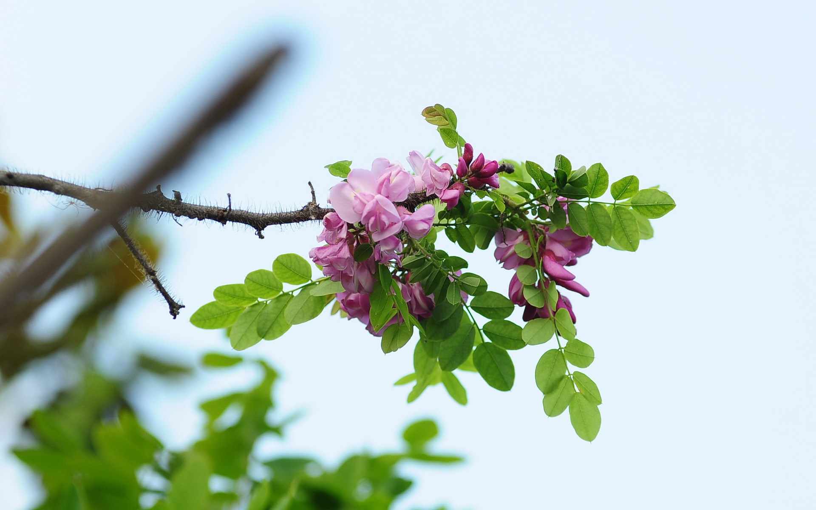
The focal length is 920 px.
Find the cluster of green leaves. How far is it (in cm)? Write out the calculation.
Position in the image: (454, 287)
Edge pixels: (194, 323), (673, 205)
Size in the image = √((673 − 194)² + (323 − 205)²) = 493 px
True size ≈ 27.0 cm
Distance from the camera = focal length × true size ÷ size in the image = 920 × 27.0 ÷ 493 = 50.4 cm
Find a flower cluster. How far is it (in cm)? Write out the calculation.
Position in the image: (389, 224)
Edge pixels: (335, 281), (466, 143)
Size in the image = √((466 − 335)² + (281 − 143)²) = 190 px
True size ≈ 9.4 cm
Distance from the camera = focal length × true size ÷ size in the image = 920 × 9.4 ÷ 190 = 45.5 cm
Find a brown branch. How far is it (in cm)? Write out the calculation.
Position in the image: (147, 267)
Edge pixels: (115, 221), (178, 315)
Size in the image = √((178 − 115)² + (315 − 221)²) = 113 px
True size ≈ 5.5 cm
Distance from the camera = focal length × true size ÷ size in the image = 920 × 5.5 ÷ 113 = 44.8 cm
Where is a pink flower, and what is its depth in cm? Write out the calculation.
Position in the image: (353, 194)
Edge pixels: (338, 215), (369, 171)
Size in the image = √((369 − 338)² + (215 − 171)²) = 54 px
True size ≈ 2.6 cm
Distance from the camera = focal length × true size ÷ size in the image = 920 × 2.6 ÷ 54 = 44.3 cm
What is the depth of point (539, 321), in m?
0.49
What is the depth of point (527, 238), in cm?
49.9
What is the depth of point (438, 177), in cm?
46.5
